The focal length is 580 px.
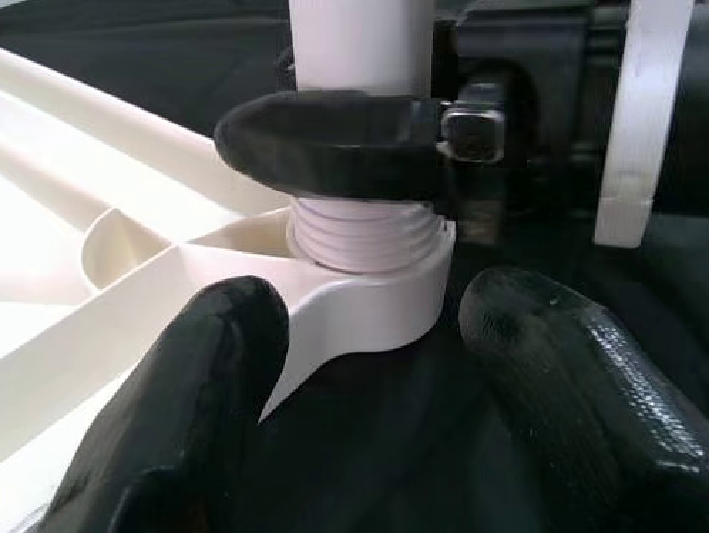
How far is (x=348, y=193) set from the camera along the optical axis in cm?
12.7

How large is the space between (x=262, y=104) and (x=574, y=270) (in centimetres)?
12.3

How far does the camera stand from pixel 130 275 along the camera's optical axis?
142mm

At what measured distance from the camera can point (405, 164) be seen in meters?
0.119

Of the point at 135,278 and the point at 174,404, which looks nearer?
the point at 174,404

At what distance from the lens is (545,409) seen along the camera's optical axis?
73 millimetres

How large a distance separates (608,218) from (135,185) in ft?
0.528

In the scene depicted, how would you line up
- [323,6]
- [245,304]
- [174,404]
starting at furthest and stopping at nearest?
[323,6] > [245,304] > [174,404]

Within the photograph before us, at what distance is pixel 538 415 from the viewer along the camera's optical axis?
0.075 m

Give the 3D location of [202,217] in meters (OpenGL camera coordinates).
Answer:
(-0.051, 0.016, -0.193)

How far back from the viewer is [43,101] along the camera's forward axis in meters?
0.263

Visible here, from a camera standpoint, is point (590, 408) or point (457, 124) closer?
point (590, 408)

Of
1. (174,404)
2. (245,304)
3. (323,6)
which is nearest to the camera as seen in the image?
(174,404)

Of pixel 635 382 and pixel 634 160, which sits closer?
pixel 635 382

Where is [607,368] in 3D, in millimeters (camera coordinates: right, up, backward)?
(28, -11, -66)

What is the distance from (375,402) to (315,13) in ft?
0.328

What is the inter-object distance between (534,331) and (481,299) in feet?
0.060

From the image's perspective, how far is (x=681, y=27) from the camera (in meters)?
0.100

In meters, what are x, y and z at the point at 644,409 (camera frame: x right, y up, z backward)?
(0.030, -0.015, -0.062)

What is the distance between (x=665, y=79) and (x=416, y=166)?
0.152 feet

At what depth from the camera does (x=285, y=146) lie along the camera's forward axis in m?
0.126

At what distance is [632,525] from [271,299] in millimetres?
57

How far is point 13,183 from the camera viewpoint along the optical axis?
232 millimetres
